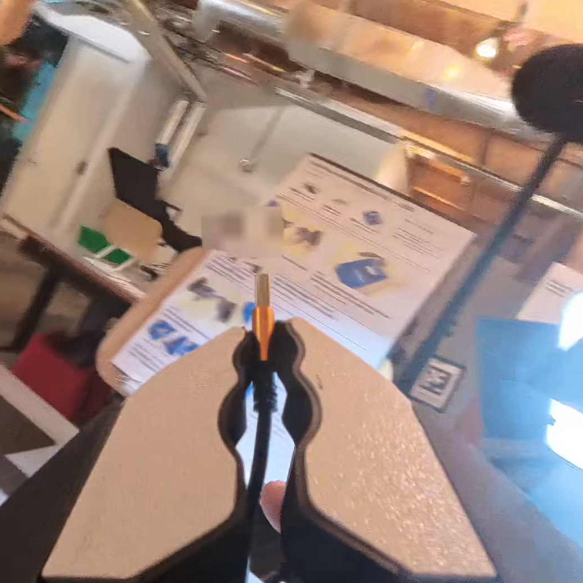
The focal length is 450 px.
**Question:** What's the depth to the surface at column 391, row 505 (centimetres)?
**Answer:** 7.0 centimetres.

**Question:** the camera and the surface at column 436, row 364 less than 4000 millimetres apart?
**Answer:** Yes.

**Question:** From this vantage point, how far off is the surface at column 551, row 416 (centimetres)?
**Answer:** Approximately 50.6 centimetres.

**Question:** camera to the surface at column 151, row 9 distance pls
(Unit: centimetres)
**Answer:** 464.4 centimetres from the camera.

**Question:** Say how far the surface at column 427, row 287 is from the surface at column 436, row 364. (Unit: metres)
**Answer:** Approximately 2.263 metres.

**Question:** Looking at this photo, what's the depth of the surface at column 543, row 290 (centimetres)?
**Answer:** Roughly 249.9 centimetres.

